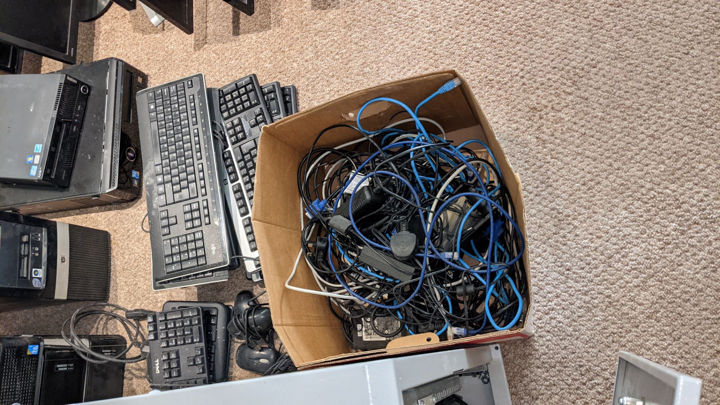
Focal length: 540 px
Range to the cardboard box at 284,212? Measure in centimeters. 102.5 centimeters
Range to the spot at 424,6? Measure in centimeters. 130.5 centimeters
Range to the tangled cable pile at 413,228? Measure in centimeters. 103.1 centimeters
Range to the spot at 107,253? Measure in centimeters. 134.3 centimeters
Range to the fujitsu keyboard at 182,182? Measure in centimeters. 122.8 centimeters
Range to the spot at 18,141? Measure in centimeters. 123.5 centimeters
